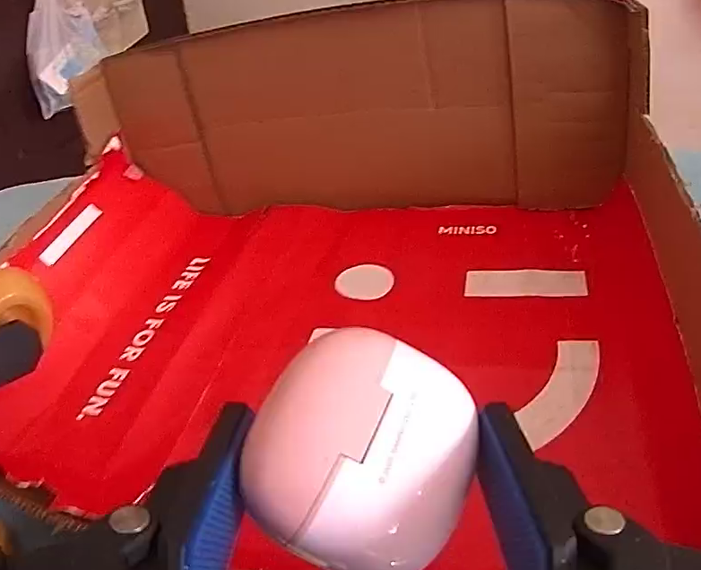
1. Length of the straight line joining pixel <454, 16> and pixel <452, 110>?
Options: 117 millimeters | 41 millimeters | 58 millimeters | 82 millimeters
58 millimeters
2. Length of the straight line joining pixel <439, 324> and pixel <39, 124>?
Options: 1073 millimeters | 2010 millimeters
1073 millimeters
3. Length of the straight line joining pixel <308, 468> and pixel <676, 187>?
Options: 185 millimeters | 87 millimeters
185 millimeters
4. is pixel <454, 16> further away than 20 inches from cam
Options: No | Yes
No
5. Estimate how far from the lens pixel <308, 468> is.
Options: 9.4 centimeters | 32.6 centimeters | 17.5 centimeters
9.4 centimeters
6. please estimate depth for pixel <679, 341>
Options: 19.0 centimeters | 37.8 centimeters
19.0 centimeters
